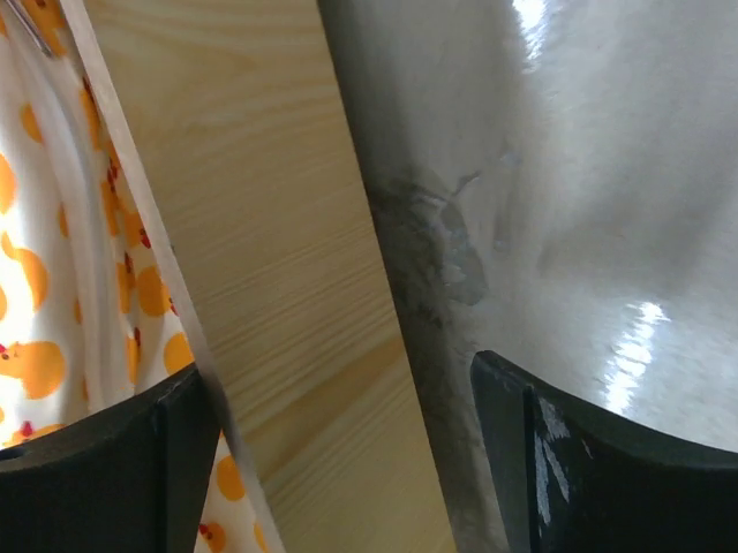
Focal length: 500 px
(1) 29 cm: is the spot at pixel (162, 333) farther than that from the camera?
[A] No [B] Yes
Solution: [A] No
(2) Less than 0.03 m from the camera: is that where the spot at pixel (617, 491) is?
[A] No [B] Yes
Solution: [A] No
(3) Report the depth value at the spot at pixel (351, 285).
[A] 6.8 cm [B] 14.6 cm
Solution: [B] 14.6 cm
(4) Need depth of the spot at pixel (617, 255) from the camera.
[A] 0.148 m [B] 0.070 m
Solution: [A] 0.148 m
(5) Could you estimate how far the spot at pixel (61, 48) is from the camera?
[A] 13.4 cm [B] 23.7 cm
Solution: [A] 13.4 cm
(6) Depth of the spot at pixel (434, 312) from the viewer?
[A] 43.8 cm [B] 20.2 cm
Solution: [B] 20.2 cm
